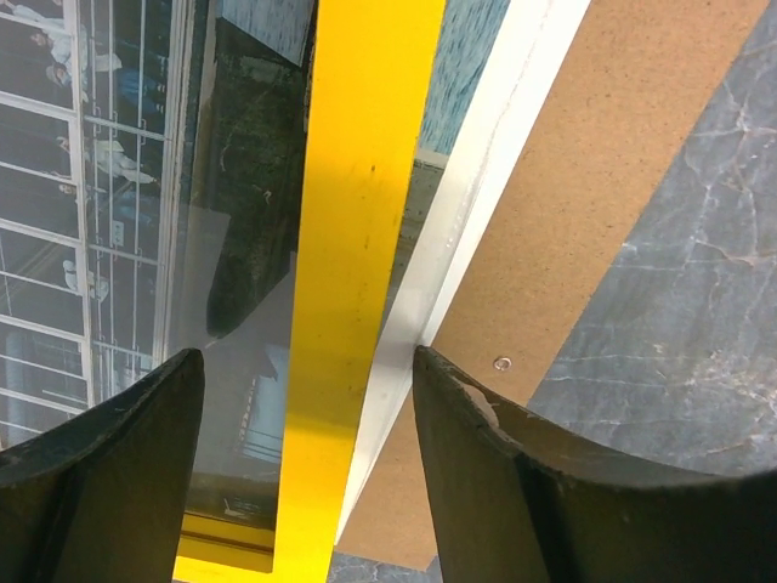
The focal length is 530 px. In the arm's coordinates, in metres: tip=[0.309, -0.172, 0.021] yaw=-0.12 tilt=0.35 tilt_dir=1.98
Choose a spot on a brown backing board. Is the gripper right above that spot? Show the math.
Brown backing board: pixel (653, 51)
Spot straight below the gripper: (306, 358)
Gap right in the picture ≈ 0.069 m
Gap up in the picture ≈ 0.081 m
Picture right, in the arm's axes = (cos(yaw), sin(yaw)) = (cos(-0.12), sin(-0.12)) = (0.993, -0.120)
Picture up, in the arm's axes = (-sin(yaw), cos(yaw)) = (0.120, 0.993)
Move = gap right × picture right + gap up × picture up = 0.069 × (0.993, -0.120) + 0.081 × (0.120, 0.993) = (0.078, 0.072) m
Goal = tip + move = (0.309, -0.172) + (0.078, 0.072) = (0.387, -0.100) m
Distance to move = √(0.078² + 0.072²) = 0.106 m
Lined up (within 0.02 m)? 0.106 ≥ 0.02, so no
